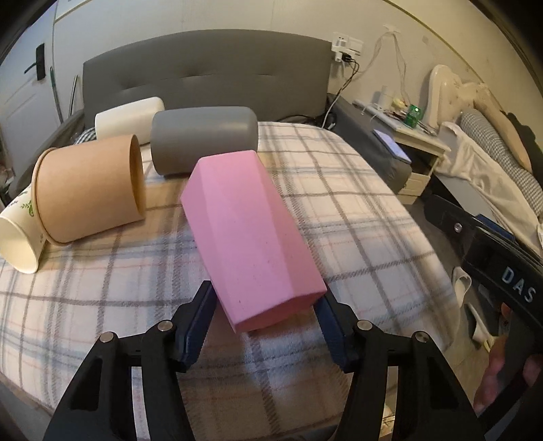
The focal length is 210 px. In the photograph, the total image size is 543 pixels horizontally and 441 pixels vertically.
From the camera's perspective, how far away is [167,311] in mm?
114

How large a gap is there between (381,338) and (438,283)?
14.3 centimetres

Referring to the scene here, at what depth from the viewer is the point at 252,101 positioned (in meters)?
0.739

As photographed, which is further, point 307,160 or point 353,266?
point 307,160

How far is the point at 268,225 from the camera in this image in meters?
0.096

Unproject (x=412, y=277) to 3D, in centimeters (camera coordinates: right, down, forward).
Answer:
(12.9, 4.0, 14.5)

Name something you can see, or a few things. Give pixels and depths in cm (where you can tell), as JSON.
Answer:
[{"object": "white cup", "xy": [129, 116], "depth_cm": 20.0}, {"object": "printed paper cup", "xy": [18, 238]}, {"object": "brown paper cup", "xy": [88, 193], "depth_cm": 10.2}, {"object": "grey cup", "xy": [200, 139], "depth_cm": 16.8}, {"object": "pink faceted cup", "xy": [247, 233], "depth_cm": 9.4}, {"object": "plaid blanket", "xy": [339, 203], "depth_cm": 19.8}]

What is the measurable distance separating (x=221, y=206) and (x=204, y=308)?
0.164 feet

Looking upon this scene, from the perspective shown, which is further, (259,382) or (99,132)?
(99,132)

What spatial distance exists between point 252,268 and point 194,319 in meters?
0.033

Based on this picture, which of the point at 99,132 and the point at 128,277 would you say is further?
the point at 99,132

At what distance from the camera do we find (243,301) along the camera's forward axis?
3.25 inches

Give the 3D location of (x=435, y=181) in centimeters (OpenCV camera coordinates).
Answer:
(111.2, -32.8, 97.8)

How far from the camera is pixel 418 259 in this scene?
160mm

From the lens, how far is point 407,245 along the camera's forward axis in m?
0.170

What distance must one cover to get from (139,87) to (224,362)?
98.2cm

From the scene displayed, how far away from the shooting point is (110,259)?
0.428 ft

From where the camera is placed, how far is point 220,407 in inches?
3.14
